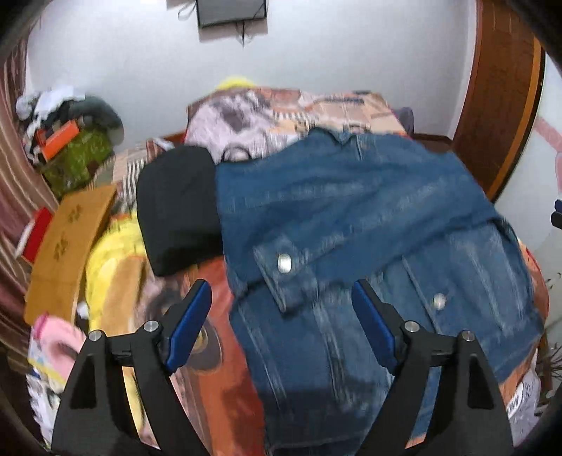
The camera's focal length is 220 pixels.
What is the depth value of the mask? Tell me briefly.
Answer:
The camera can't see the mask from here.
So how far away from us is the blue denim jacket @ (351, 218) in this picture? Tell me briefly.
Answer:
Estimated at 0.302 m.
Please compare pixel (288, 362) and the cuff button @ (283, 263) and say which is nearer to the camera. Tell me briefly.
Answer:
Pixel (288, 362) is nearer the lens.
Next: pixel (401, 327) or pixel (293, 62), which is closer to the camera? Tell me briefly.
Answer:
That would be pixel (401, 327).
